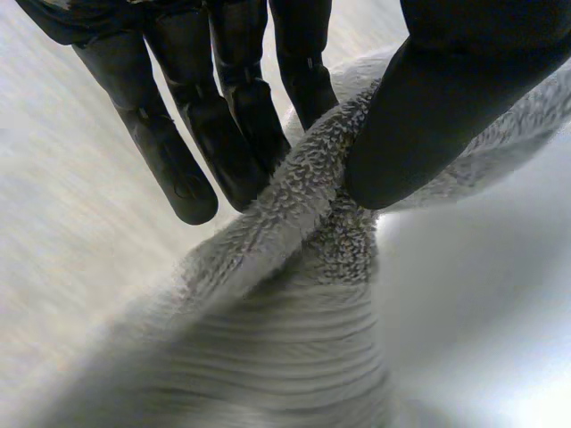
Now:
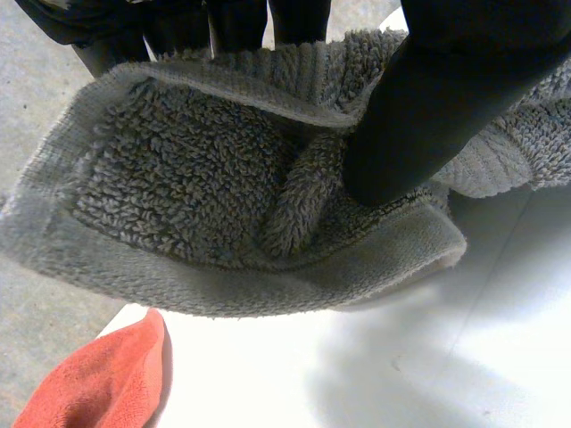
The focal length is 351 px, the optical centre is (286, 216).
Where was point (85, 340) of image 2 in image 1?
out of view
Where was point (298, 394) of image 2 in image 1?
out of view
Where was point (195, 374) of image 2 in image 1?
out of view
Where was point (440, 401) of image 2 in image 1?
out of view
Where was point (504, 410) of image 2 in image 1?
out of view
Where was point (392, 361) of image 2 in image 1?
out of view
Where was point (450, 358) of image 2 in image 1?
out of view
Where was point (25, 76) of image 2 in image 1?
[79, 181]
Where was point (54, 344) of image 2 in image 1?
out of view
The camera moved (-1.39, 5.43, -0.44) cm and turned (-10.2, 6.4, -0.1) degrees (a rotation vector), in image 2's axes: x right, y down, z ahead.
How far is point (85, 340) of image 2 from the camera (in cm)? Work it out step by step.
Same point in image 1: out of view, so can't triangulate
Estimated depth: about 58.0 cm
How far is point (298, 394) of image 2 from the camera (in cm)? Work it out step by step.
Same point in image 1: out of view, so can't triangulate
Estimated depth: about 22.3 cm
